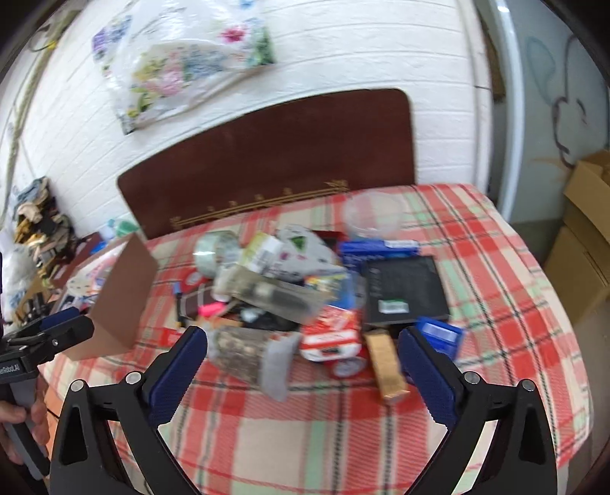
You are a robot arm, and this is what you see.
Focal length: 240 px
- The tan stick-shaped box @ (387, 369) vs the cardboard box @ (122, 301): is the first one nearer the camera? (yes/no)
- yes
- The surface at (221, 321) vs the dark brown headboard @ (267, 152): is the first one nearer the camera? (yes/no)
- yes
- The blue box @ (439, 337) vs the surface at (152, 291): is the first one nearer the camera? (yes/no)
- yes
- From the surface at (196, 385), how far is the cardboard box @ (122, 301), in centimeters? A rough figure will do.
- 24 centimeters
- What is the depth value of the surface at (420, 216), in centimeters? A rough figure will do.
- 40 centimeters
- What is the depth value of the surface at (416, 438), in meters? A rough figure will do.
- 0.16 meters
